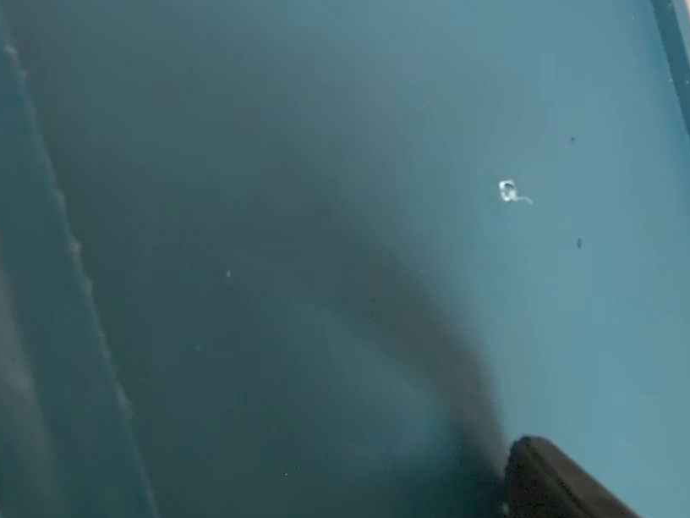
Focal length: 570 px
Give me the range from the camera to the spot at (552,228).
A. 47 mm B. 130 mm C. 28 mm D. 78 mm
B
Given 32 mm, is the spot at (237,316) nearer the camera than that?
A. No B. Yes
A
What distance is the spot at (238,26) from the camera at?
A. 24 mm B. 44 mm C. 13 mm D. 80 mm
D
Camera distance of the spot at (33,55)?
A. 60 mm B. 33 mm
A
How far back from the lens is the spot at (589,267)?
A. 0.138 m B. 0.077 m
A
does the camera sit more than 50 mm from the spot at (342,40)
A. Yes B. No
A
